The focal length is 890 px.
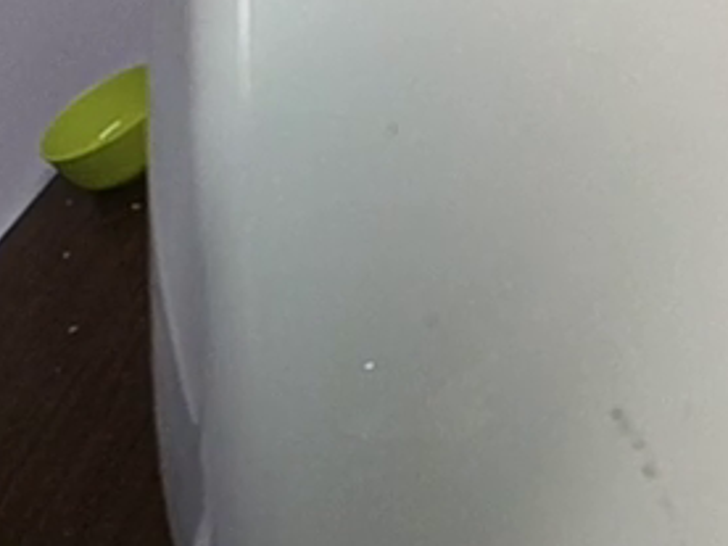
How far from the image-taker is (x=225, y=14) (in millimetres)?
69

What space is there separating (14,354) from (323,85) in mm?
523

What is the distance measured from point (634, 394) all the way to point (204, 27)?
0.162 ft

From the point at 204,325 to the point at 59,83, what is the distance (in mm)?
724

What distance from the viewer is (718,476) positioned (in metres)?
0.08

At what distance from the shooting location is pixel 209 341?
7.3 cm

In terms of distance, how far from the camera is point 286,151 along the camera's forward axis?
7.0 cm

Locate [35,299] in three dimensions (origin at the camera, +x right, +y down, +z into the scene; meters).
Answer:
(-0.222, 0.015, 0.576)

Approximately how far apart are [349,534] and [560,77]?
0.141 ft

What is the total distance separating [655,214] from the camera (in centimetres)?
7.6

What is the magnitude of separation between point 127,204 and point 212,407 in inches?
22.39

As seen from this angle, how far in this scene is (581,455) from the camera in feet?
0.25

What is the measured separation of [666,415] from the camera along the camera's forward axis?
0.08 m

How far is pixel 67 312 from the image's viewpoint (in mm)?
548

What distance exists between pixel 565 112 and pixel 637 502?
37 millimetres

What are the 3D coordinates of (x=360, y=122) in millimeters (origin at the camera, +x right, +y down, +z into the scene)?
(0, -12, 71)

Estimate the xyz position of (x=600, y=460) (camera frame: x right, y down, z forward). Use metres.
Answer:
(0.021, 0.017, 0.078)

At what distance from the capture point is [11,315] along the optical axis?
57.6 centimetres
